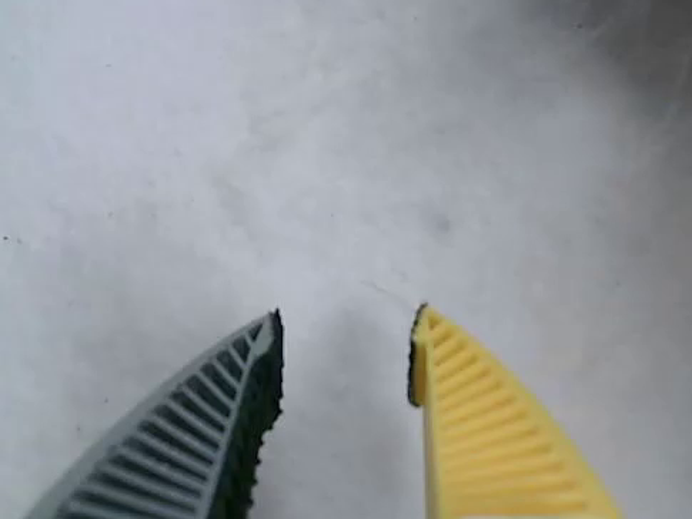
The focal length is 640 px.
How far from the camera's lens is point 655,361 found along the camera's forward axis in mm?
161

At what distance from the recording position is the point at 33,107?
250mm

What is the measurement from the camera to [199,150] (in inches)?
8.66

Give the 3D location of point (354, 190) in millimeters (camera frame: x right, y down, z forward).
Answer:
(3, -21, 196)

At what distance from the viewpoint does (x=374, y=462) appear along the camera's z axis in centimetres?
18.0

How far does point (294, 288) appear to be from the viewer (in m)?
0.200

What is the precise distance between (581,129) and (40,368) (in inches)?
7.59

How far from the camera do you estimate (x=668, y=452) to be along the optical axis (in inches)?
6.15

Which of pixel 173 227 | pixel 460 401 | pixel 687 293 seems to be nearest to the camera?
pixel 460 401

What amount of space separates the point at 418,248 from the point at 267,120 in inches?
2.72

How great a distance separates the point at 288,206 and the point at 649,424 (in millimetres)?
117

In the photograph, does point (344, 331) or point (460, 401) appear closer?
point (460, 401)

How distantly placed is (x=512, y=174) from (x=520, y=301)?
3.5 cm

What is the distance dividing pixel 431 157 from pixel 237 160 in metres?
0.066

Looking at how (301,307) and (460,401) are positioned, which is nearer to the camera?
(460,401)

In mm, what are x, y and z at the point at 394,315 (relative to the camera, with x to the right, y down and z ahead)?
(14, 16, 185)

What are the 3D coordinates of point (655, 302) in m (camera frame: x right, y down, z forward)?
(0.077, 0.011, 0.163)

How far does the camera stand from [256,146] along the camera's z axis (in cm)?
21.2

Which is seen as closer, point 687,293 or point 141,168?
point 687,293

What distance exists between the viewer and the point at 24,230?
241mm

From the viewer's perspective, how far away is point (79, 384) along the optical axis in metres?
0.221

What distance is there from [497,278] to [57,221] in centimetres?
16.1

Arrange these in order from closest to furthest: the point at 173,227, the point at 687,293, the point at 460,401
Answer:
the point at 460,401, the point at 687,293, the point at 173,227
